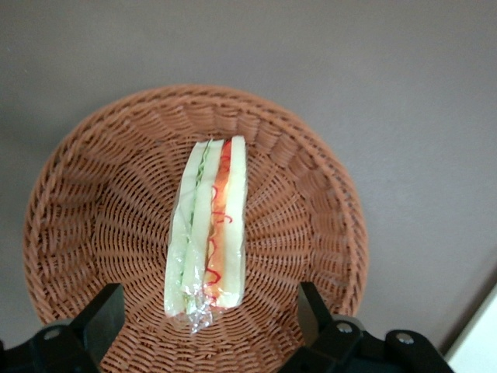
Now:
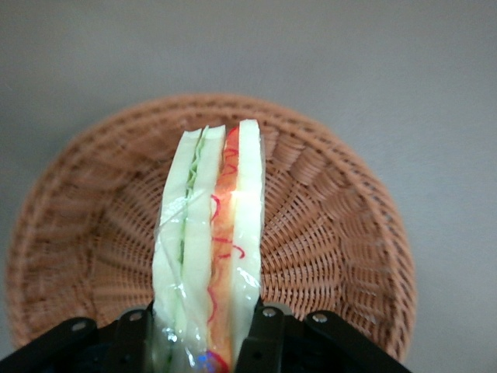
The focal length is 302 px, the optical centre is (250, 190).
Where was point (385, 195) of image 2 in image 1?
[345, 176]
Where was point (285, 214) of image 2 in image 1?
[264, 191]
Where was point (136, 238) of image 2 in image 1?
[135, 208]
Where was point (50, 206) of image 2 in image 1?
[63, 174]
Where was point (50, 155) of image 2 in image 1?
[60, 132]
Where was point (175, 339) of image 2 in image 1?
moved
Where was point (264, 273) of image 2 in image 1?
[244, 240]
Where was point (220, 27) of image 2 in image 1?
[214, 26]
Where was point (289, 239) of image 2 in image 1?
[266, 213]
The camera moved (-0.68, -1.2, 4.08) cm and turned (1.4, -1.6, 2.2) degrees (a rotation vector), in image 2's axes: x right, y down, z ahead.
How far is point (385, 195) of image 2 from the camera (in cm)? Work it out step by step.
Same point in image 1: (345, 176)
Lens distortion: small
With the camera's turn undone = (345, 176) rotated by (-1.4, 1.6, -2.2) degrees = (354, 179)
Disparity in x = 354 - 385 = -31 px
Pixels from centre = 354 - 250 = 104 px
Depth = (focal length * move right - pixels from centre * move ahead) / disparity = (302 * (-0.68) - 104 * 4.08) / (-31) = (-205.36 - 424.32) / (-31) = -629.68 / (-31) = 20.3 cm
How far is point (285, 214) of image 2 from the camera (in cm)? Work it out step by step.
Same point in image 1: (264, 191)
Lens distortion: small
With the camera's turn undone = (264, 191) rotated by (-1.4, 1.6, -2.2) degrees = (273, 198)
Disparity in y = 198 - 214 = -16 px
Pixels from centre = 198 - 190 = 8 px
Depth = (focal length * move down - pixels from centre * move ahead) / disparity = (302 * (-1.2) - 8 * 4.08) / (-16) = (-362.4 - 32.64) / (-16) = -395.04 / (-16) = 24.7 cm
